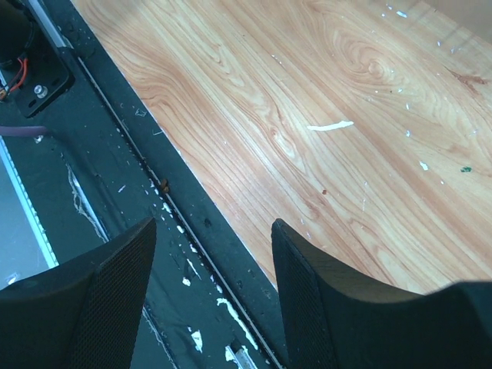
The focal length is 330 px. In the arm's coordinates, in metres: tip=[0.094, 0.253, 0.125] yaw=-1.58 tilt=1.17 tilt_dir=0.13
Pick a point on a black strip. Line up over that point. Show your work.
Black strip: at (248, 282)
Going straight down, the gripper lands at: (264, 246)
Gap right in the picture ~ -0.014 m
Gap up in the picture ~ -0.026 m
Picture right, in the arm's axes = (cos(yaw), sin(yaw)) = (cos(-1.58), sin(-1.58)) = (-0.009, -1.000)
Picture up, in the arm's axes = (-sin(yaw), cos(yaw)) = (1.000, -0.009)
Move = gap right * picture right + gap up * picture up = -0.014 * (-0.009, -1.000) + (-0.026) * (1.000, -0.009) = (-0.026, 0.014) m
New position = tip + move = (0.094, 0.253) + (-0.026, 0.014) = (0.068, 0.267) m
Length of the move = sqrt((-0.026)**2 + 0.014**2) = 0.030 m
Lined up before moving (within 0.02 m)? 0.030 >= 0.02, so no
